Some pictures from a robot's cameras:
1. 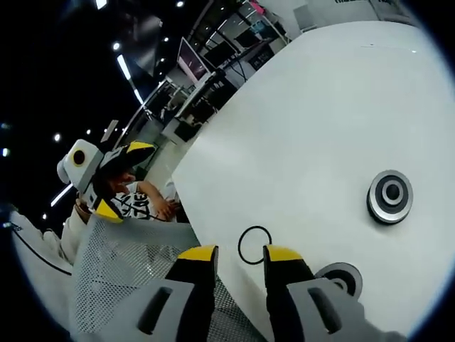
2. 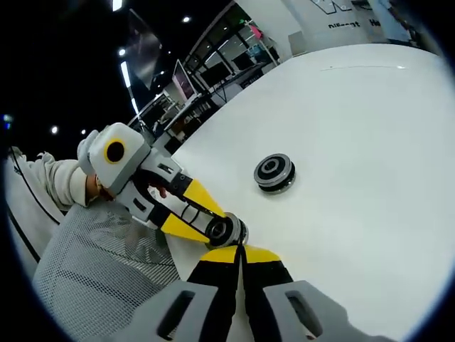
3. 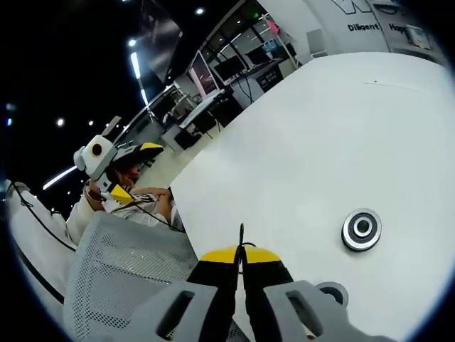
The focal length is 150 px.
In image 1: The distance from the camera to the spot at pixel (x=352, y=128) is 12.9 centimetres.
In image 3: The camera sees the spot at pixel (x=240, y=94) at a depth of 199.9 centimetres.
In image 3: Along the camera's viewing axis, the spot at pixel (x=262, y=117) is 43.1 centimetres out.
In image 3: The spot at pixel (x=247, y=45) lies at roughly 280.6 centimetres from the camera.
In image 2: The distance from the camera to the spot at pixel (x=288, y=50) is 164.8 centimetres.
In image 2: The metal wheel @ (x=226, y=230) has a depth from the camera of 12.8 centimetres.
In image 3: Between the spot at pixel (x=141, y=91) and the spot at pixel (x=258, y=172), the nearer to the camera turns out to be the spot at pixel (x=258, y=172).
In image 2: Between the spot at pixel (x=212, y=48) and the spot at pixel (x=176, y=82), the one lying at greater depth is the spot at pixel (x=212, y=48).
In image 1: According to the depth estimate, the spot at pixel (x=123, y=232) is 17.8 centimetres from the camera.
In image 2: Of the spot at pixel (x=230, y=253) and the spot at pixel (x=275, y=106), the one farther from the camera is the spot at pixel (x=275, y=106).
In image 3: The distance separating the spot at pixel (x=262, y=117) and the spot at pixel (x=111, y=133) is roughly 603.4 centimetres.
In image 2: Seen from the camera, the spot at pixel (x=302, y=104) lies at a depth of 23.8 centimetres.
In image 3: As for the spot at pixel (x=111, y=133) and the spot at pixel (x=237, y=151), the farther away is the spot at pixel (x=111, y=133).
